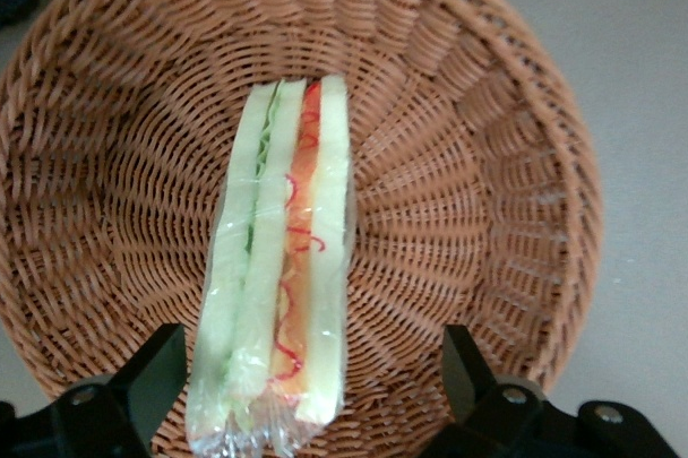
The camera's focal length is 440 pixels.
Do the jaws appear to the left of the wrapped sandwich @ (281, 266)?
=> No
Relative to the gripper, is the basket @ (483, 187) positioned on the left or the right in this image?
=> Right
Depth relative to the camera, the wrapped sandwich @ (281, 266) vs the basket @ (483, 187): closer or farther?
=> Closer
Image-space vertical direction needed to move the wrapped sandwich @ (281, 266) onto the basket @ (483, 187): up or down?
=> Up
